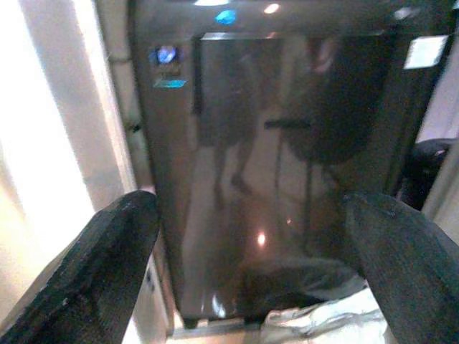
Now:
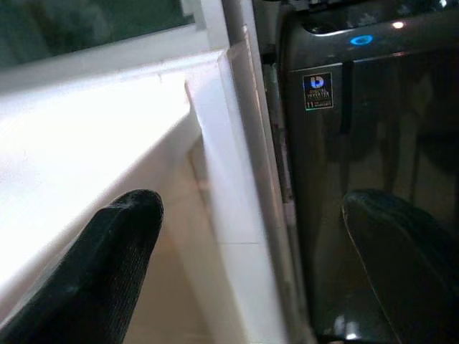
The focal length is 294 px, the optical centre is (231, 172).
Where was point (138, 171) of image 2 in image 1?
out of view
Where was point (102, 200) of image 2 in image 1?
out of view
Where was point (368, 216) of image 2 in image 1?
on the gripper
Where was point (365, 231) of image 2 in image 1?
on the gripper
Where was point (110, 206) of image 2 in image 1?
on the gripper
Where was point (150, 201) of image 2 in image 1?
on the gripper
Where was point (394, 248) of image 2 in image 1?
on the gripper
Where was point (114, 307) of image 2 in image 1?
on the gripper
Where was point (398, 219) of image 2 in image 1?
on the gripper
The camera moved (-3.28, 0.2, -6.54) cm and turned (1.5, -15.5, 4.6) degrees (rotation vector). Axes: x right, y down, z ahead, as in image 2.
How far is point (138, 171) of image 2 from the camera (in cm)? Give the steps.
Match in image 1: out of view, so can't triangulate
Depth by eye ≈ 20.5 cm
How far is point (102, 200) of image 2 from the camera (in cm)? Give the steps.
Match in image 1: out of view, so can't triangulate
Depth by eye ≈ 16.4 cm
